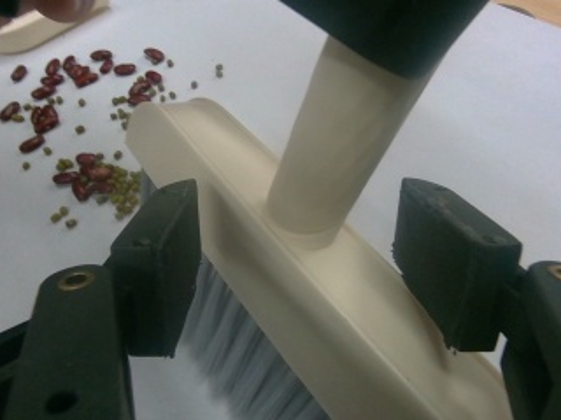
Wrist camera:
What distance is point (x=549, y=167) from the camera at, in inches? Looks like 8.2 in.
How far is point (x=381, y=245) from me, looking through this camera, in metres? Roughly 0.190 m from the viewpoint.
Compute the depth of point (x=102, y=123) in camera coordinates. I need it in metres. The depth is 0.248 m.
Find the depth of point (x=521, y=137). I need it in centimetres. Looks like 22.0 cm.
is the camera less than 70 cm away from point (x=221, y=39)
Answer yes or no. Yes.
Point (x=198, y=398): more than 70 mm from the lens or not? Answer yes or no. Yes.
